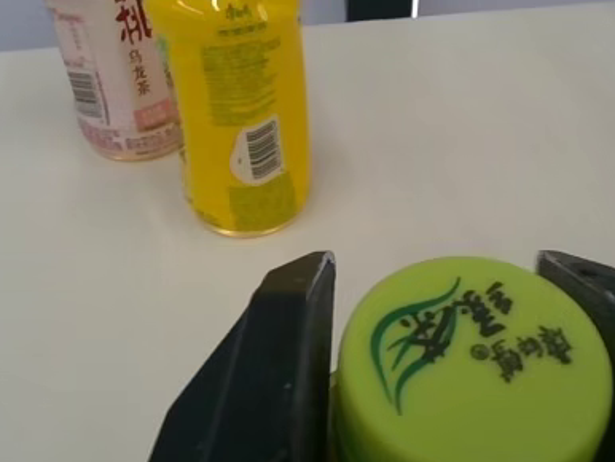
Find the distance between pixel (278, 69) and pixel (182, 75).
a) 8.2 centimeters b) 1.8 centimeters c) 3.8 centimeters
c
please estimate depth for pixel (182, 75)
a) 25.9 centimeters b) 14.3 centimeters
a
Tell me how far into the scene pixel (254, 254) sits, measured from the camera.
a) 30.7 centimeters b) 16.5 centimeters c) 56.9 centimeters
a
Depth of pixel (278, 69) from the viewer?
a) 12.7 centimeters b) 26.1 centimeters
b
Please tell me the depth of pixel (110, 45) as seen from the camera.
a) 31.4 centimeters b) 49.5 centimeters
a
